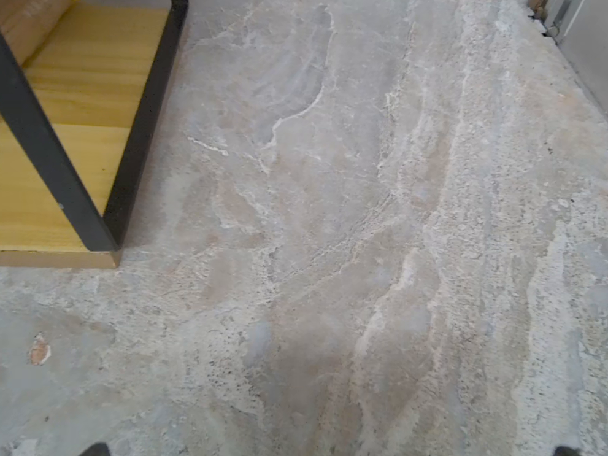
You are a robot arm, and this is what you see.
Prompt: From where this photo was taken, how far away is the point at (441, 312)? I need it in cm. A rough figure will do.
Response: 19 cm.

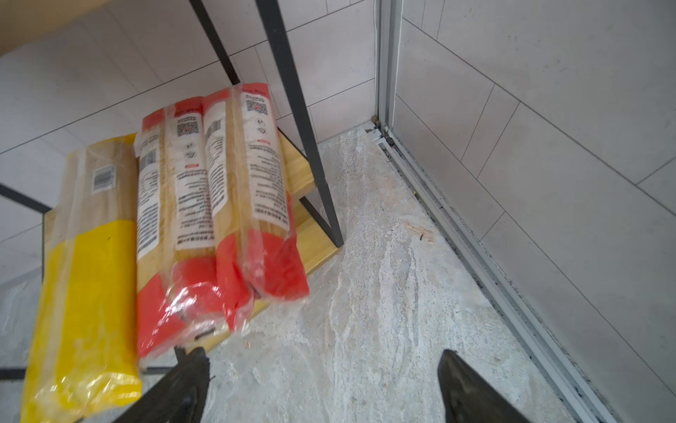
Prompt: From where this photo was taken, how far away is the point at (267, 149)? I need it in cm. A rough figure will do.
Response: 23 cm.

